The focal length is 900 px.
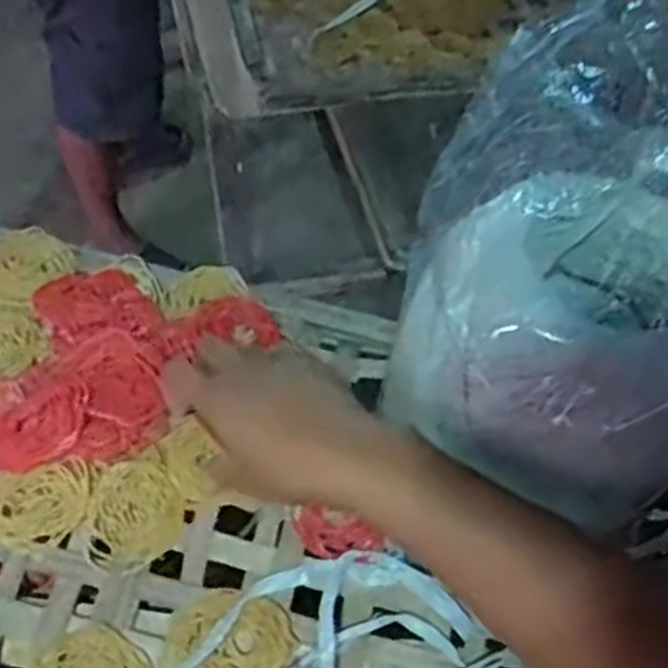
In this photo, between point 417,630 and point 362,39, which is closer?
point 417,630

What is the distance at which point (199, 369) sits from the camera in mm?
516

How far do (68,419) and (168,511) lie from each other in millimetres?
83

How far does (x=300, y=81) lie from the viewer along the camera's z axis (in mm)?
1055

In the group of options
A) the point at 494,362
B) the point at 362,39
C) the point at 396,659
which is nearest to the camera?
the point at 494,362

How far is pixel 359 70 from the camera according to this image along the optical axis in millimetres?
1065

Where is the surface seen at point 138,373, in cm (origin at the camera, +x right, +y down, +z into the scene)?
(-12.4, 2.6, 56.5)

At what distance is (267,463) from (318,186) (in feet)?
4.921

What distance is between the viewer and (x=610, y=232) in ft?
1.635

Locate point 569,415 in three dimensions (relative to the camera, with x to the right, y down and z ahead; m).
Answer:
(0.113, 0.040, 0.434)

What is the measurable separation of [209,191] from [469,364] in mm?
1246

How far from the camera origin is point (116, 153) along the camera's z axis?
163.2 centimetres

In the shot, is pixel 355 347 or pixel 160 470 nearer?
pixel 160 470

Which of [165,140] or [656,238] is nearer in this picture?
[656,238]

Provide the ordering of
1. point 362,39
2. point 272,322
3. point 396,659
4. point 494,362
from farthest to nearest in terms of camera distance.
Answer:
point 362,39 > point 272,322 > point 396,659 > point 494,362

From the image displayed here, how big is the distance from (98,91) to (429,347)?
1.256 metres

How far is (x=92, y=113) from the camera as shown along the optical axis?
5.201 feet

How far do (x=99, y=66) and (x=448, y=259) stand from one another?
1244 millimetres

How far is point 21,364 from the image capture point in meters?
0.598

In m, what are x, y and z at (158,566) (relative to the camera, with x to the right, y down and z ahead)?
(-0.108, 0.143, 0.534)

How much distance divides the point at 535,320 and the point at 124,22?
4.112 ft

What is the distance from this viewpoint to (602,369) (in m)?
0.415

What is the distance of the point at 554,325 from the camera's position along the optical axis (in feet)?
1.380
